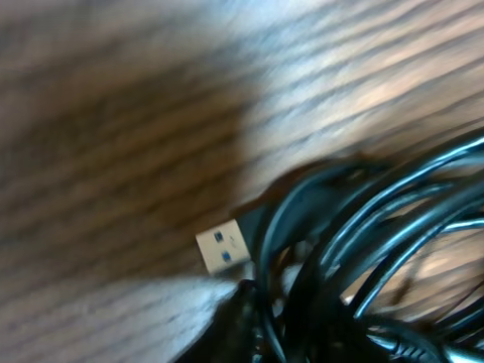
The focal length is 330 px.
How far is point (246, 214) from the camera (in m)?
0.097
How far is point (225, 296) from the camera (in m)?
0.103
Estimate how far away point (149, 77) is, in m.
0.080
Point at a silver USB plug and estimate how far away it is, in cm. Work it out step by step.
Position in the image: (223, 249)
Opposite edges: (202, 255), (243, 238)
Size in pixels = sqrt((243 - 202)^2 + (255 - 238)^2) = 44 px
True size ≈ 1.3 cm
Depth = focal length * true size / size in pixels = 330 * 1.3 / 44 = 9.8 cm
